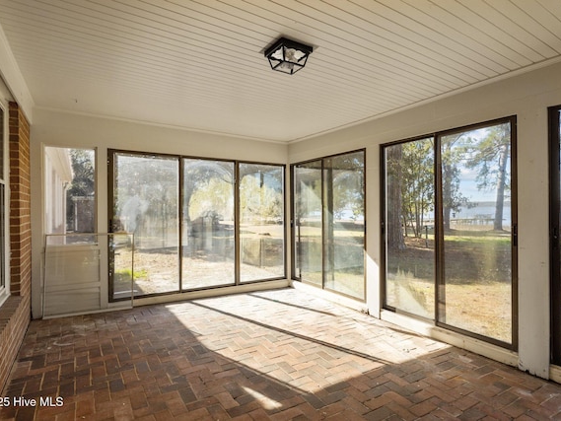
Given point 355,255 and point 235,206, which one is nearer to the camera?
point 355,255

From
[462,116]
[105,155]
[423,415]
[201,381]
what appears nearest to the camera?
[423,415]

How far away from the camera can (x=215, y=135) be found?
5.51m

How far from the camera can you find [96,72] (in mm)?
3108

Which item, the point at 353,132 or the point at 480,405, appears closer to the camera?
the point at 480,405

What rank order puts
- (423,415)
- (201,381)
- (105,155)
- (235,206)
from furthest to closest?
(235,206), (105,155), (201,381), (423,415)

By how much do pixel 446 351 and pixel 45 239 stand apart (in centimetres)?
497

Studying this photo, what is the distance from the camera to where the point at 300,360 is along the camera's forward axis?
314cm

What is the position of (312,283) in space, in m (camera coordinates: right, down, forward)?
(0.55, 1.27, 5.75)

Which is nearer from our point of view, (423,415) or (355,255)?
(423,415)

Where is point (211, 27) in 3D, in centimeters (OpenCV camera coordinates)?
(-48, -128, 233)

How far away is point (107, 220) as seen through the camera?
4.73 metres

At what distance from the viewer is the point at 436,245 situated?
3.74 meters

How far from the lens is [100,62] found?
2891mm

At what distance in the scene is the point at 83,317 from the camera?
4.40m

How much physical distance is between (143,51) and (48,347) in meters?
3.05

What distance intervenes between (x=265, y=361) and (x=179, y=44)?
9.25 feet

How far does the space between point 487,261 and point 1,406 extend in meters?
4.26

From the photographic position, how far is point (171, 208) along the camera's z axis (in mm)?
5242

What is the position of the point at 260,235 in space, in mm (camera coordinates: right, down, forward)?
(-354, 451, 6078)

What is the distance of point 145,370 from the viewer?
2982 mm

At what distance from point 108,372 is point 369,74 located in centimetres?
357

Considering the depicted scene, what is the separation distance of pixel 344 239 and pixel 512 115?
2.72 meters
